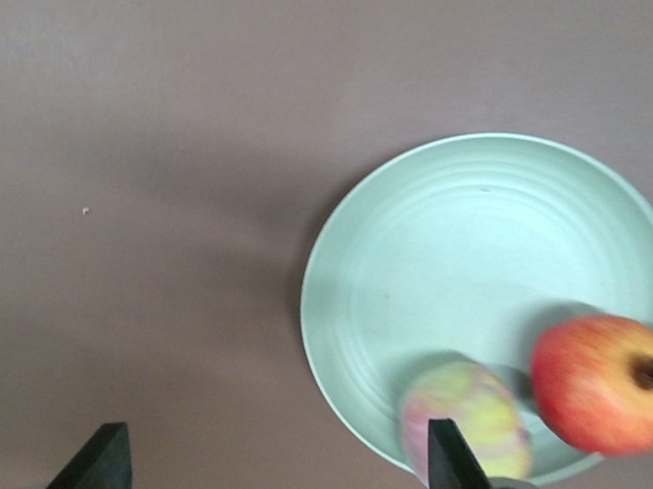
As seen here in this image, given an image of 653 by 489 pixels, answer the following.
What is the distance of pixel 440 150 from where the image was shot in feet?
1.006

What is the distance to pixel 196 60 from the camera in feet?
1.108

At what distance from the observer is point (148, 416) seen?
0.382 meters

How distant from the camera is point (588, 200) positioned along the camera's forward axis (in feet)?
1.007

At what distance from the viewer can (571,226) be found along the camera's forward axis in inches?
12.36

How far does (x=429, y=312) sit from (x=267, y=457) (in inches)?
6.45

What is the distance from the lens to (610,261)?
12.27 inches

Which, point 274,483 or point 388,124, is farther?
point 274,483

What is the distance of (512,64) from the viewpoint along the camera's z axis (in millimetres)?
310

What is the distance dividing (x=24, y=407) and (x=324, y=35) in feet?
1.206

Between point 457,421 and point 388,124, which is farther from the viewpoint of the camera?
point 388,124

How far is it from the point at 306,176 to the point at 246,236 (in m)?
0.059

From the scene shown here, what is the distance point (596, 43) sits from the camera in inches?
11.91

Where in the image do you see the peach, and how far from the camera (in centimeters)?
(466,417), 28.2 centimeters

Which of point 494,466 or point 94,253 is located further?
point 94,253

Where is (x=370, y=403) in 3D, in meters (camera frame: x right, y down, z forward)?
(0.029, 0.108, 0.342)

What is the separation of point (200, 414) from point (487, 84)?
0.305m

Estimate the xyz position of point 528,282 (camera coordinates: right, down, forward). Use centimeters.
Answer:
(12.8, 2.4, 32.4)
